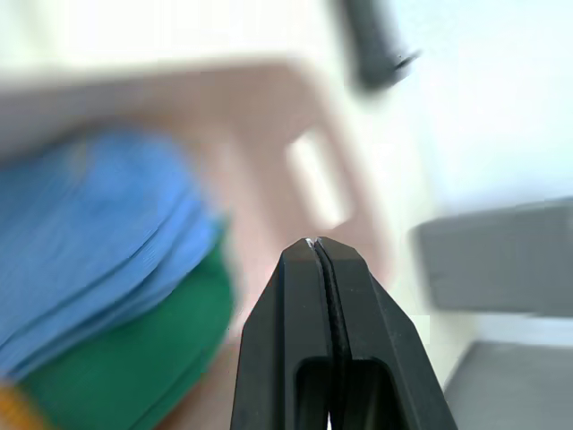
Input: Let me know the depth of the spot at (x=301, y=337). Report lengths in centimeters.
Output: Depth: 5.9 centimeters.
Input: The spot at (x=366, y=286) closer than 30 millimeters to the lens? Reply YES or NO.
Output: NO
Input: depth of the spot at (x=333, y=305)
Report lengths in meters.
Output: Approximately 0.066 meters.
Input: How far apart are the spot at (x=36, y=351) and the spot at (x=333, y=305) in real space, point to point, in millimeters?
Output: approx 139 millimeters
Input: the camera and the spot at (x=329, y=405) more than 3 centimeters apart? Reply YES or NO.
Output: YES
